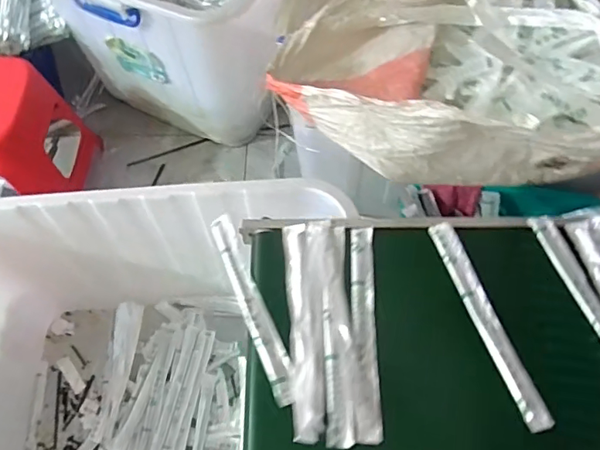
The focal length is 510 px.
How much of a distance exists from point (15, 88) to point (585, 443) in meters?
1.152

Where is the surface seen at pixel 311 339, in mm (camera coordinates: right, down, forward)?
(14, 144, 644)

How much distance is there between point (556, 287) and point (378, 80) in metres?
0.382

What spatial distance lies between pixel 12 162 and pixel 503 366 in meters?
1.010

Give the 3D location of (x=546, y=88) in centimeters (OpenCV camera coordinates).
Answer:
(34.2, -19.0, 72.9)

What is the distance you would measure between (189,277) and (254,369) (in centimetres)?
48.8

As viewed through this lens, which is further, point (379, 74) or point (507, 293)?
point (379, 74)

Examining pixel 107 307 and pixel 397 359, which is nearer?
pixel 397 359

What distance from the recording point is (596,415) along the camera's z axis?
0.598 meters

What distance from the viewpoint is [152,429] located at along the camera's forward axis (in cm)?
100.2

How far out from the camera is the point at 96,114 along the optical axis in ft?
4.657

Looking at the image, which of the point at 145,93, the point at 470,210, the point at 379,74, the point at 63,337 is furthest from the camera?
the point at 145,93

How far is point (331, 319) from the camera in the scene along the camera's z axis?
65.4 cm

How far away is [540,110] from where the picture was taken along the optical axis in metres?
0.723

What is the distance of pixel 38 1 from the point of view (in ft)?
3.932

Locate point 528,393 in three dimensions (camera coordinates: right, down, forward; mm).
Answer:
(267, 198, 612)

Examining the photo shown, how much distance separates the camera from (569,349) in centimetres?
64.4

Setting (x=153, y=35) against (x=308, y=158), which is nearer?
(x=153, y=35)

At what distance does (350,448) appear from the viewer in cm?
58.0

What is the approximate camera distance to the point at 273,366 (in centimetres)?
62.7

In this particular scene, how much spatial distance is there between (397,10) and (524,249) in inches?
16.24

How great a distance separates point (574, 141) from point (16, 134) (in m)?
1.020

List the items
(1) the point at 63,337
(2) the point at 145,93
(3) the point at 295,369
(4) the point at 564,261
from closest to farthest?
(3) the point at 295,369 < (4) the point at 564,261 < (1) the point at 63,337 < (2) the point at 145,93
